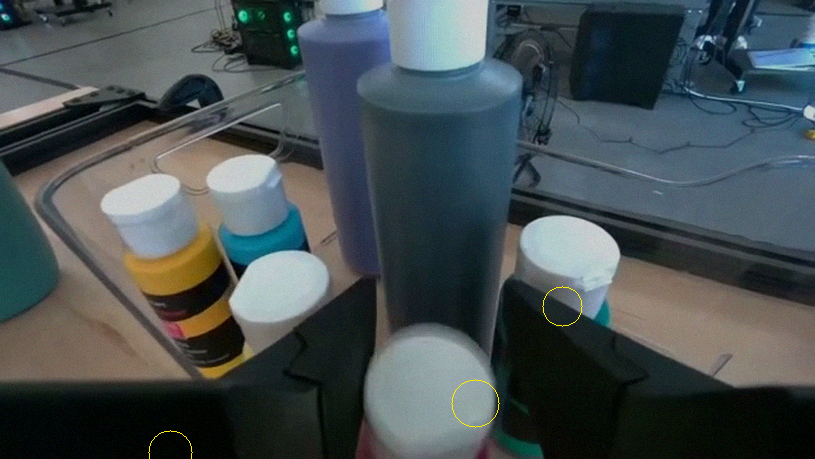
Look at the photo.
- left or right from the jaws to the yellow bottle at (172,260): left
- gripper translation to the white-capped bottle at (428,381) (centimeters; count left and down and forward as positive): (0.6, 0.4, -2.7)
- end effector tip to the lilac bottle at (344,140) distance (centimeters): 10.9
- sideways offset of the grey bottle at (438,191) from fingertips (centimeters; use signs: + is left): 0.1
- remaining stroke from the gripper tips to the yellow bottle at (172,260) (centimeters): 4.5
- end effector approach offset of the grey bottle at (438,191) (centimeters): 2.3
